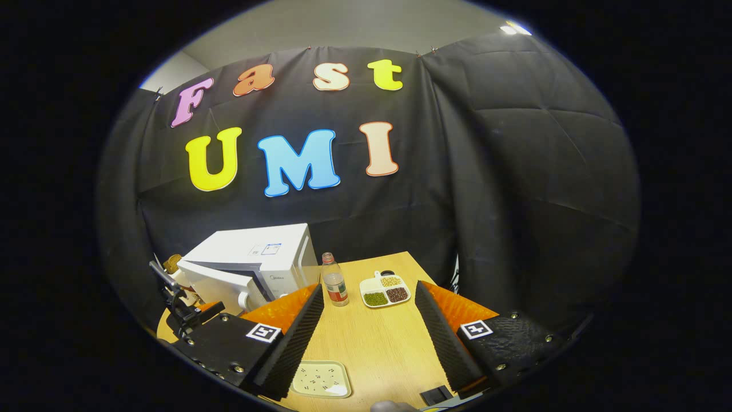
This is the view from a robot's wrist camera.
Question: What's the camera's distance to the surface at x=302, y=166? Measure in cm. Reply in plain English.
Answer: The surface at x=302, y=166 is at a depth of 72.5 cm.

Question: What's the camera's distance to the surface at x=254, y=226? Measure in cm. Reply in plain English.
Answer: The surface at x=254, y=226 is at a depth of 70.8 cm.

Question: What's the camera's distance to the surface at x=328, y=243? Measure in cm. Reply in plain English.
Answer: The surface at x=328, y=243 is at a depth of 82.8 cm.

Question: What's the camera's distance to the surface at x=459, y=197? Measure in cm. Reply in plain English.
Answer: The surface at x=459, y=197 is at a depth of 70.7 cm.

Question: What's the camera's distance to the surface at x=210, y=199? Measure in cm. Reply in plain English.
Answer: The surface at x=210, y=199 is at a depth of 60.6 cm.

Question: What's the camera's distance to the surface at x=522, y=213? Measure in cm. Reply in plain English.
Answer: The surface at x=522, y=213 is at a depth of 47.1 cm.

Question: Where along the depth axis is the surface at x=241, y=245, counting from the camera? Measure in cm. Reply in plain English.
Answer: In camera coordinates, the surface at x=241, y=245 has a depth of 44.7 cm.

